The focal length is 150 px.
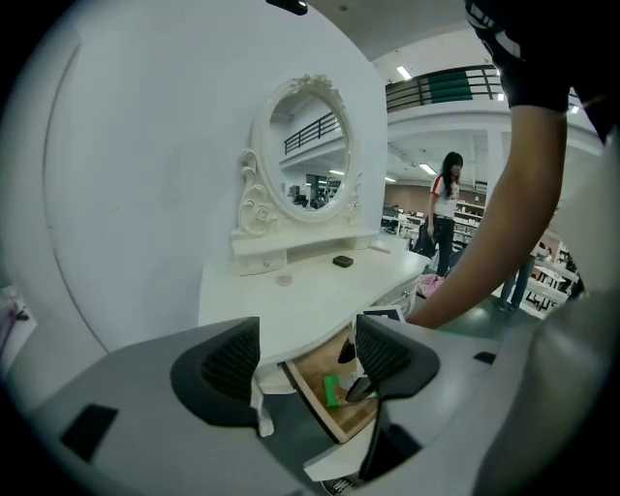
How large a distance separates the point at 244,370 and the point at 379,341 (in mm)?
79

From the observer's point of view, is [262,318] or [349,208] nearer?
[262,318]

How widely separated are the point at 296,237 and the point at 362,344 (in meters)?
0.556

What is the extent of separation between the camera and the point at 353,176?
78.3 cm

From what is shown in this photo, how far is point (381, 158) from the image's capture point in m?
0.970

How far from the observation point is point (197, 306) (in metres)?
0.548

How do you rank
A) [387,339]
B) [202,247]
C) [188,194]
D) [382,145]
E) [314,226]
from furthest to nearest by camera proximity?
[382,145] → [314,226] → [202,247] → [188,194] → [387,339]

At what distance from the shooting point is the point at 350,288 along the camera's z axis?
1.494 ft

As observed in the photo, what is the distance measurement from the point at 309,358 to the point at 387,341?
14.61 inches

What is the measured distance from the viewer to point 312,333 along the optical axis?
0.289 m

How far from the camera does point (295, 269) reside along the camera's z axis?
54.8 cm

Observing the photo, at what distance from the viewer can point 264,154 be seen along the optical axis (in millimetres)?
488

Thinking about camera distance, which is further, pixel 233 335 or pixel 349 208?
pixel 349 208

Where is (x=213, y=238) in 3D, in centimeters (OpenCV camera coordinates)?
(-39.4, -3.4, 52.9)

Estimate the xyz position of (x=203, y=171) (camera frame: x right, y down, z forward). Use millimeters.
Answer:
(-396, -280, 436)

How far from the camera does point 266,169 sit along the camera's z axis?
20.07 inches

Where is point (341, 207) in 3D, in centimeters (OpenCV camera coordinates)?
(17.2, -22.2, 79.3)

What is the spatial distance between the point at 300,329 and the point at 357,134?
997 millimetres

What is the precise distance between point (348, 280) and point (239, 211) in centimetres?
48.3

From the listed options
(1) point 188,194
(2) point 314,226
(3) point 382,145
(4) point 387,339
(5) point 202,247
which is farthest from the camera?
(3) point 382,145

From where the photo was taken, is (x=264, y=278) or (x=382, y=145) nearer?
(x=264, y=278)

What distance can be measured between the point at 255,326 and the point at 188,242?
59.8 cm

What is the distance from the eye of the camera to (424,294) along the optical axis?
36.06 inches
